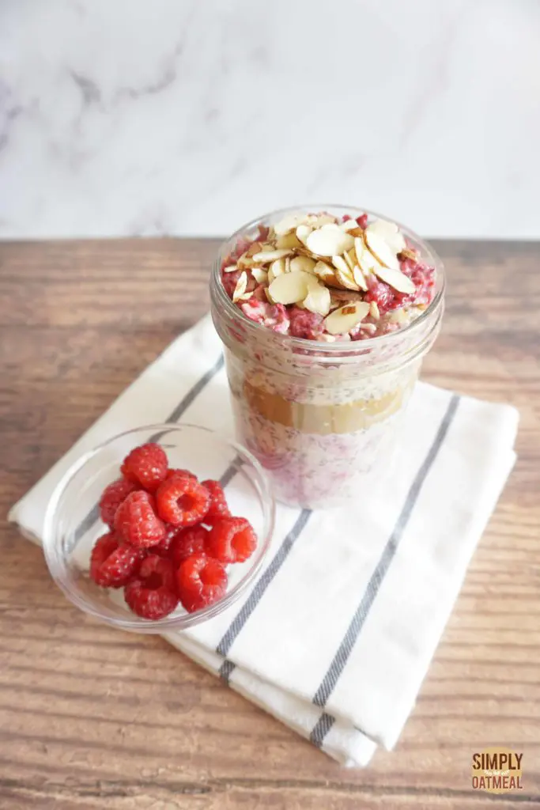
**Question:** Work out how long the sliced almond at x=345, y=317 is.
A. 1.7cm
B. 3.4cm
**Answer:** A. 1.7cm

**Question:** Can you estimate how wide the striped tea towel at x=334, y=565 actually is?
A. 4.6cm
B. 15.6cm
C. 2.5cm
D. 8.5cm
**Answer:** B. 15.6cm

**Question:** Judging by the image, how wide do you think the bowl of raspberries at x=159, y=528 is?
A. 8.9cm
B. 17.9cm
**Answer:** A. 8.9cm

**Question:** Any idea how wide the fresh raspberry at x=152, y=588 is?
**Answer:** 1.8cm.

**Question:** I'd like the distance from the camera to the striped tea towel at x=334, y=565.
A. 22.9cm
B. 33.2cm
C. 15.8cm
**Answer:** B. 33.2cm

**Question:** Width of the small glass bowl at x=88, y=525 please.
A. 8.5cm
B. 4.0cm
**Answer:** A. 8.5cm

